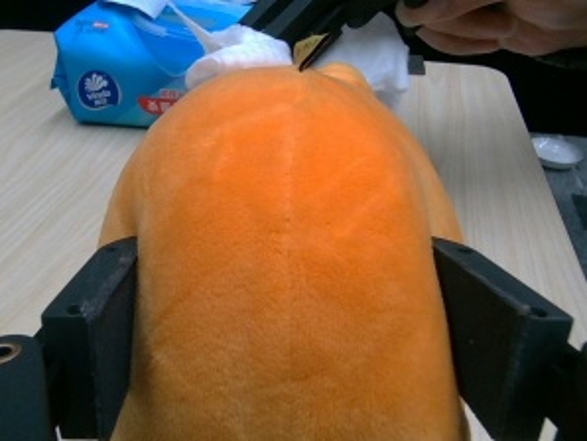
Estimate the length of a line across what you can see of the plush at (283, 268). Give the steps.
Real size ≈ 5.5 cm
Endpoints: (139, 269), (432, 267)
Apparent size = √((432 - 139)² + (269 - 267)²) = 293 px
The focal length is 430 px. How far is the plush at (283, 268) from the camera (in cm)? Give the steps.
Distance = focal length × real size / apparent size = 430 × 5.5 / 293 = 8.1 cm
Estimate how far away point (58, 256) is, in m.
0.228
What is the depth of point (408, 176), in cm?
8.6
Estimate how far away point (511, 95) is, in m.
0.362
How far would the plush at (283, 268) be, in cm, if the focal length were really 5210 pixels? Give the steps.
Distance = focal length × real size / apparent size = 5210 × 5.5 / 293 = 97.8 cm
